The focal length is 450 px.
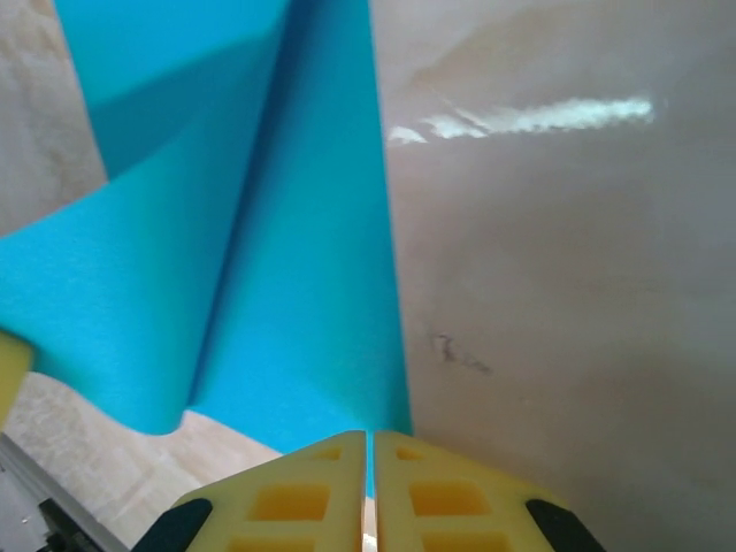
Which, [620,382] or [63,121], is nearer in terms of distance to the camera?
[620,382]

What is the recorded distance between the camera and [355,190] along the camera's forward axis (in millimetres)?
79

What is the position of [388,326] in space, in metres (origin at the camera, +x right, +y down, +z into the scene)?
(0.004, 0.008, 0.085)

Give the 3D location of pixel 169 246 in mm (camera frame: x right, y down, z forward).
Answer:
(-38, -7, 87)

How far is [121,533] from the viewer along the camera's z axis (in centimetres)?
28.8

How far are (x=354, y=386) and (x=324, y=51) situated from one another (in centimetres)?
6.4

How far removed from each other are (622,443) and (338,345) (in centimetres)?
5.3

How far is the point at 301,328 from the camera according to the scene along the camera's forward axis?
0.100 meters

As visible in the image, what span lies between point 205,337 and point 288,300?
0.039 metres

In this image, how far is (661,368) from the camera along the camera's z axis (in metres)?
0.059

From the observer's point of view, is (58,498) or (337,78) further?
(58,498)

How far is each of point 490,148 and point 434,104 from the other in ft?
0.035

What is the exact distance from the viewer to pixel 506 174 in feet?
0.205

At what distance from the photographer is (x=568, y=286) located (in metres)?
0.063

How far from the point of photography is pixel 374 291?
84mm

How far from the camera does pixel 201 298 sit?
10.3 centimetres

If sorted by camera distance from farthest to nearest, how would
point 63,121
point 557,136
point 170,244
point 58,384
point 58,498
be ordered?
point 58,498
point 58,384
point 63,121
point 170,244
point 557,136
